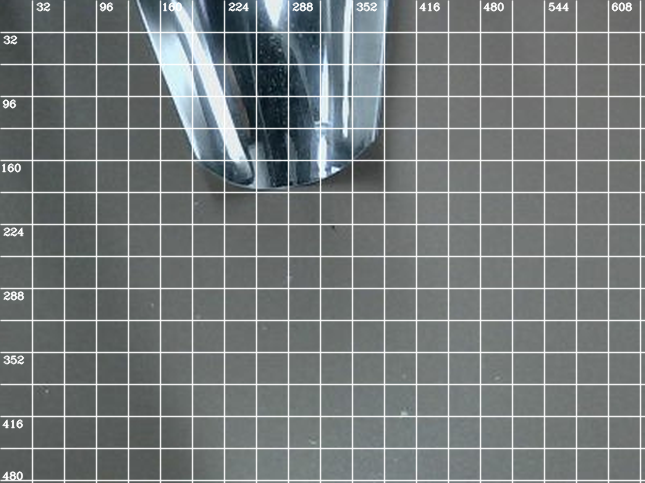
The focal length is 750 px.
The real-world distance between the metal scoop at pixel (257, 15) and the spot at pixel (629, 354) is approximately 19.8 cm.
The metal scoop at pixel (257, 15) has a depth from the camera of 27.2 cm.
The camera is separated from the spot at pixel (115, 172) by 29.3 cm.
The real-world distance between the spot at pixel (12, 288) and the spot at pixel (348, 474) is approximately 15.4 cm.
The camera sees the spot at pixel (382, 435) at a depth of 30.3 cm.
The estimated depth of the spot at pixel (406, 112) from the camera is 30.2 cm.
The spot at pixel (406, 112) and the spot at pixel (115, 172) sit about 11.9 cm from each other.
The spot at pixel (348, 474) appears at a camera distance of 30.2 cm.
